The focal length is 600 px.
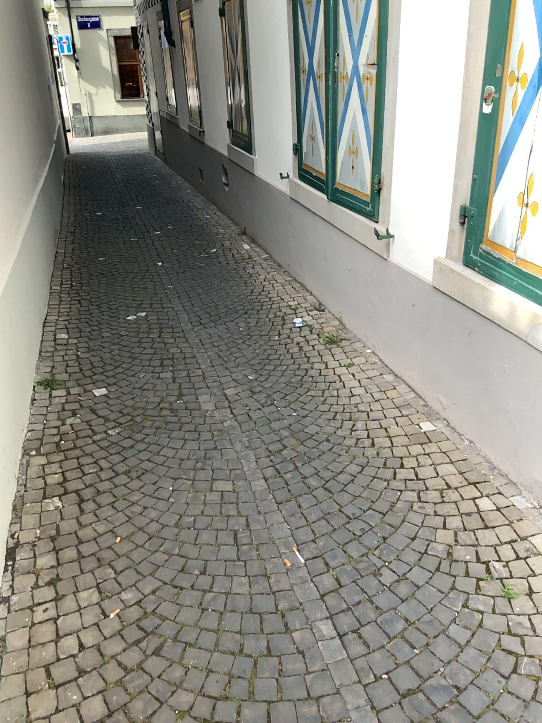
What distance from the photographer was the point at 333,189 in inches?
160

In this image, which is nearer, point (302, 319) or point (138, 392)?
point (138, 392)

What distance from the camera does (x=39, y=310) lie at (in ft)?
12.8

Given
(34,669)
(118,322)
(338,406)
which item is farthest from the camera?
(118,322)

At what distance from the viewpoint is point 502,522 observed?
237cm

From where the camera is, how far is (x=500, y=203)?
2.42 meters

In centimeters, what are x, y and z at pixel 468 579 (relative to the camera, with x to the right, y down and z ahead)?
(71, 80, 214)

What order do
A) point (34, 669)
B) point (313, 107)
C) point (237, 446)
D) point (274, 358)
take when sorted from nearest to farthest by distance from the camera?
point (34, 669), point (237, 446), point (274, 358), point (313, 107)

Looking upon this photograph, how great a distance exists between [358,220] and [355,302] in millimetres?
548

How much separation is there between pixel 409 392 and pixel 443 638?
1.60 metres

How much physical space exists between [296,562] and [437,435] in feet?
3.49

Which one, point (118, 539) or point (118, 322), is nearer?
point (118, 539)

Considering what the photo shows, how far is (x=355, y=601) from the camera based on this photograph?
2.11 metres

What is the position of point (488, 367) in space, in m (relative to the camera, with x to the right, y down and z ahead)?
(0.96, 0.06, 2.65)

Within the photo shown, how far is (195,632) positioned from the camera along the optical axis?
1982 millimetres

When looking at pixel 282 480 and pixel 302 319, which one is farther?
pixel 302 319

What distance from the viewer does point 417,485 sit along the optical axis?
2633 mm

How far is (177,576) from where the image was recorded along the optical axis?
2.21m

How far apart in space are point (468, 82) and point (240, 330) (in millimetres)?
2350

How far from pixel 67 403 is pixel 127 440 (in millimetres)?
534

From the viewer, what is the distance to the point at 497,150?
2.35m

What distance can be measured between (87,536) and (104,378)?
1.46m

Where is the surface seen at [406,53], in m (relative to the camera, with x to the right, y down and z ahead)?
(0.66, -1.45, 2.90)
